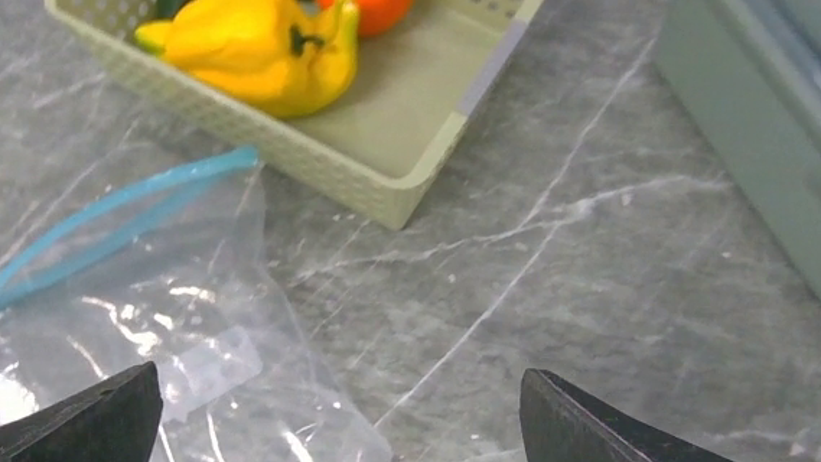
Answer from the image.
Which side of the frame should the arm head for if it wants to avoid the bag at (137, 285): right or left?
Right

Going by the picture, should the bag at (137, 285) be shifted right or left to make it more off-centre?
Left

